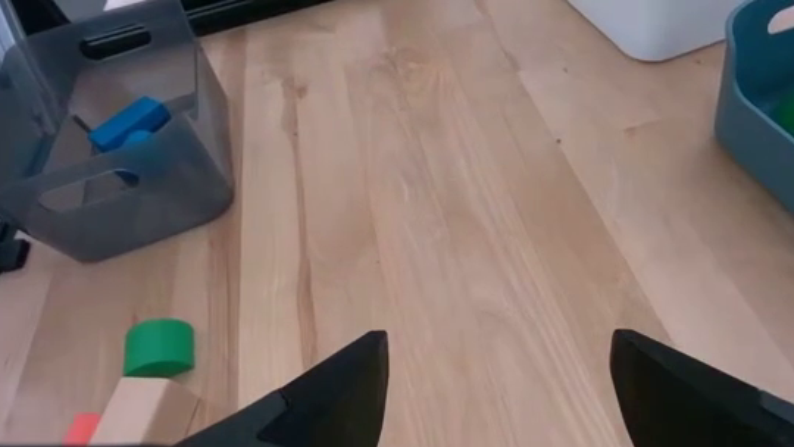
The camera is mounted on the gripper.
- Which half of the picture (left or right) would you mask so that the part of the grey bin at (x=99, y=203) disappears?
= left
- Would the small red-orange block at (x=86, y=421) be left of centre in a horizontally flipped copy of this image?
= no
